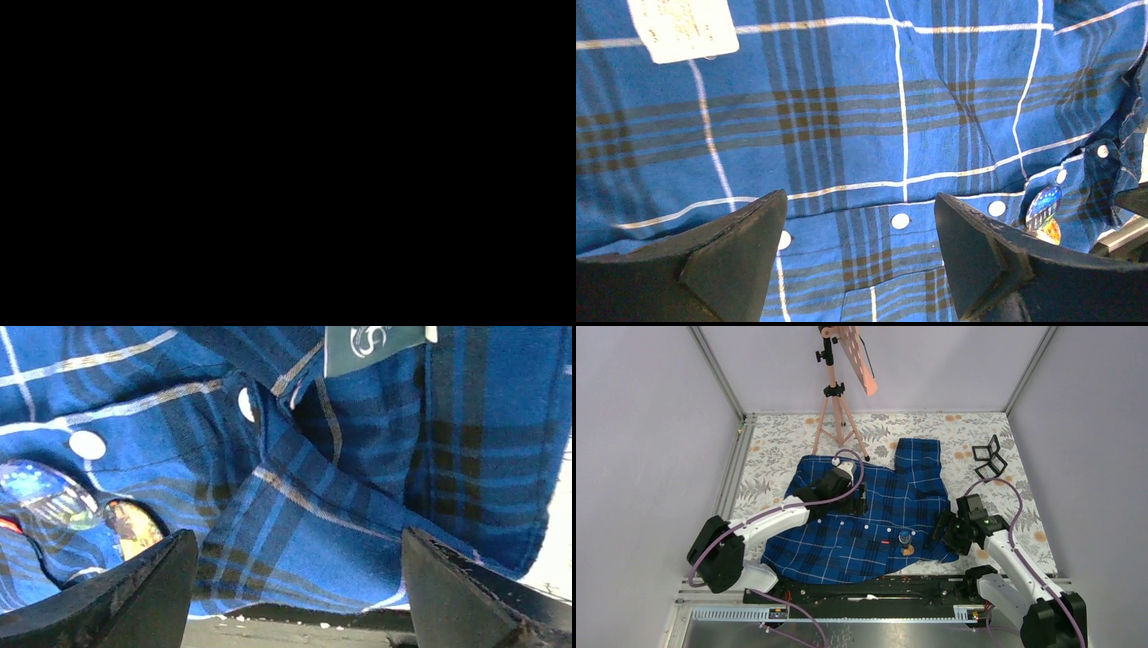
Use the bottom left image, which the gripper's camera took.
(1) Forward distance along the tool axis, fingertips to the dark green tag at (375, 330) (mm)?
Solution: 21 mm.
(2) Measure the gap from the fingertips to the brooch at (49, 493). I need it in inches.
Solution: 4.2 in.
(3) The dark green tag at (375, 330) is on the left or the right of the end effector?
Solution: Right.
